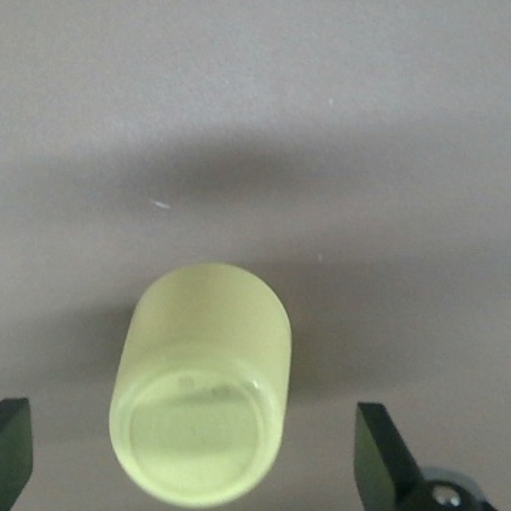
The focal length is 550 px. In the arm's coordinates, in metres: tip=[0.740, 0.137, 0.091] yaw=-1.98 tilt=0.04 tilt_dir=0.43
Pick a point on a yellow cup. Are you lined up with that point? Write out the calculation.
Yellow cup: pixel (201, 386)
Where the gripper would land: (201, 404)
Error right in the image ≈ 0.001 m
Error up in the image ≈ 0.006 m
Image right, in the arm's axes = (cos(yaw), sin(yaw)) = (cos(-1.98), sin(-1.98)) = (-0.398, -0.917)
Image up, in the arm's axes = (-sin(yaw), cos(yaw)) = (0.917, -0.398)
Move = error right * image right + error up * image up = 0.001 * (-0.398, -0.917) + 0.006 * (0.917, -0.398) = (0.005, -0.003) m
Target = tip + move = (0.740, 0.137) + (0.005, -0.003) = (0.745, 0.134) m
Distance to move = sqrt(0.005^2 + (-0.003)^2) = 0.006 m
Lined up (within 0.02 m)? 0.006 < 0.02, so yes
